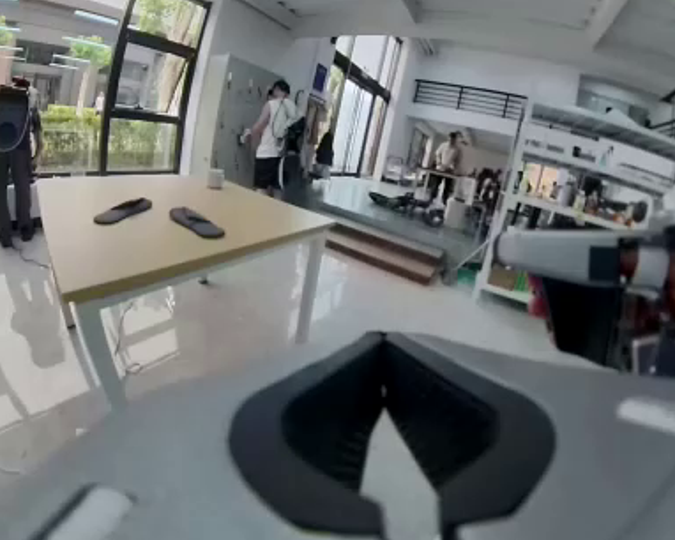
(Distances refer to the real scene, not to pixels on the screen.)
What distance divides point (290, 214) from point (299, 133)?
1807mm

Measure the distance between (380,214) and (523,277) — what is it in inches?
72.73

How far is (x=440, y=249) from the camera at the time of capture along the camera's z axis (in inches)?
106.28

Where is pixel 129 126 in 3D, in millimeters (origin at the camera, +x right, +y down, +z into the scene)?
(-2278, -1379, 2205)

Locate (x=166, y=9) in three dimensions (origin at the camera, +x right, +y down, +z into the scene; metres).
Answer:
(-1.941, -2.566, 1.711)

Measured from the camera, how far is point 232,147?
2.66 m

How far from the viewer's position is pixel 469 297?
7.524 feet

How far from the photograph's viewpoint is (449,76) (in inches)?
168.18

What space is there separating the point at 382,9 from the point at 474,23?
1.09 m

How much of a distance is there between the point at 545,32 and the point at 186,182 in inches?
129.34

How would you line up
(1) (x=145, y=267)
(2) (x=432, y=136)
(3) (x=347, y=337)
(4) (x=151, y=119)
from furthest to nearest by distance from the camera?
(2) (x=432, y=136) → (4) (x=151, y=119) → (3) (x=347, y=337) → (1) (x=145, y=267)

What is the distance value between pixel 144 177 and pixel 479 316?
8.029 ft

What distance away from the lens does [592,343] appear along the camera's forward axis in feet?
0.48

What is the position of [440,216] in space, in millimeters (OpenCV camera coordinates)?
(1464, -727, 3526)

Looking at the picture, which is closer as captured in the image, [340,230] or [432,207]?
[340,230]

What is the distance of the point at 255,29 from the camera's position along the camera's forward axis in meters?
2.38

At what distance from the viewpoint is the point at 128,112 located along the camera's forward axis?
210.0 centimetres

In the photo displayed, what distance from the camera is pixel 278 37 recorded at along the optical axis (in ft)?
8.84

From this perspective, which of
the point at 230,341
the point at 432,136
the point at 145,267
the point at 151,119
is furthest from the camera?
the point at 432,136

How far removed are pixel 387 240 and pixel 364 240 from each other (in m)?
0.25

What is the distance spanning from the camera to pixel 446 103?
14.842 ft

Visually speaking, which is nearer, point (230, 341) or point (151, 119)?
point (230, 341)

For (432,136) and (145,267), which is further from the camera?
(432,136)
